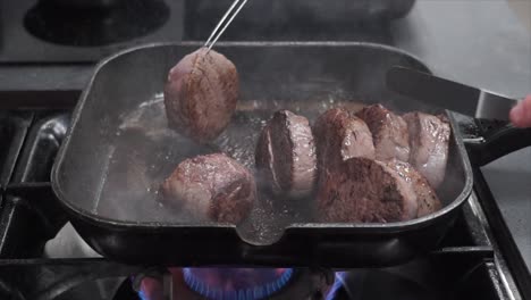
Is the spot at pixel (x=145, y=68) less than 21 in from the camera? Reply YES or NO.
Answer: NO
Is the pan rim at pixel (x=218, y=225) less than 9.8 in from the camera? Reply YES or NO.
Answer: NO
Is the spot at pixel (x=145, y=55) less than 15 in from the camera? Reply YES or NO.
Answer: NO
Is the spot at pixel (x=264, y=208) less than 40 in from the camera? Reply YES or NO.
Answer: YES
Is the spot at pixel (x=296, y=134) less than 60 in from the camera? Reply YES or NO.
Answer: YES
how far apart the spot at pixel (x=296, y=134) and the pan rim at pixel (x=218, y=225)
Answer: 0.132 m
